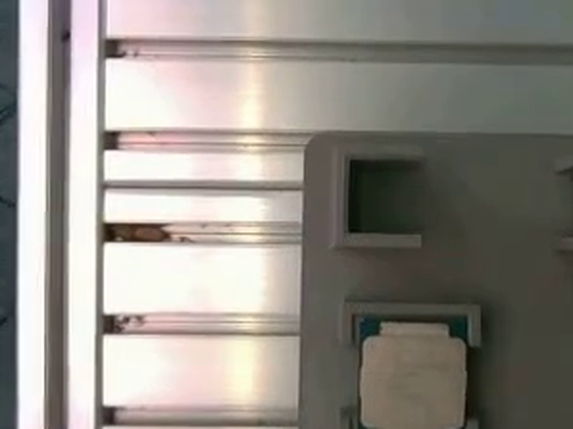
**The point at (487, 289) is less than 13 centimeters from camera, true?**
No

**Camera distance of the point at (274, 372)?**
About 33.2 centimeters

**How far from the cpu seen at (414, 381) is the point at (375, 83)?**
About 12.8 centimeters

